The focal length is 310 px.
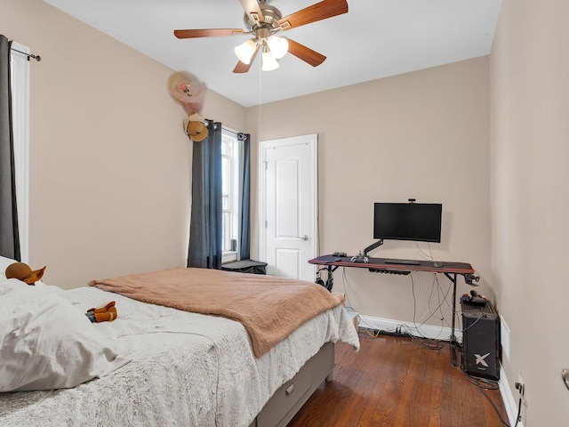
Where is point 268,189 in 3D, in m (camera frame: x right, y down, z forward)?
(-0.21, -0.32, 4.27)

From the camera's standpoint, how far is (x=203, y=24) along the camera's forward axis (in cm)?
256

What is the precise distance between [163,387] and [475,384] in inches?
92.9

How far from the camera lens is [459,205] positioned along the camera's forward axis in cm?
315

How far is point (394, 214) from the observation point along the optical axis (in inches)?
129

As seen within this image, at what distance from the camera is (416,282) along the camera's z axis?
333 centimetres

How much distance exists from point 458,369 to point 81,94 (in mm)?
3765

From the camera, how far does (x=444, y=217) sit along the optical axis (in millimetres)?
3203

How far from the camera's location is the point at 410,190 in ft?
11.1

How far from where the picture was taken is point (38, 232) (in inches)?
87.6

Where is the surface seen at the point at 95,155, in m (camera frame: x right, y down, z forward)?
(-1.56, -0.48, 2.60)

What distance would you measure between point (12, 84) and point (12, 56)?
0.18 meters

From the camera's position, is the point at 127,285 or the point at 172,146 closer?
the point at 127,285

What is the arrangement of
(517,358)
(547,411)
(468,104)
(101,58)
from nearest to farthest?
(547,411)
(517,358)
(101,58)
(468,104)

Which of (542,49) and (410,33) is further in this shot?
(410,33)

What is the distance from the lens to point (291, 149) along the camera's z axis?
4.09 metres

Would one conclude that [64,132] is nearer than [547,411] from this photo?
No

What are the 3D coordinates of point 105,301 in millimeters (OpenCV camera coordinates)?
(-1026, 501, 1802)

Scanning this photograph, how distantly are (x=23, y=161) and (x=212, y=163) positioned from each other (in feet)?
5.97

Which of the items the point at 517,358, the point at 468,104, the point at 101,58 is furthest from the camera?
the point at 468,104

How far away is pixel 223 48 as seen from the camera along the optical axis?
115 inches

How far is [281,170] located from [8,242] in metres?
2.87

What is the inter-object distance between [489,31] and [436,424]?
304 centimetres
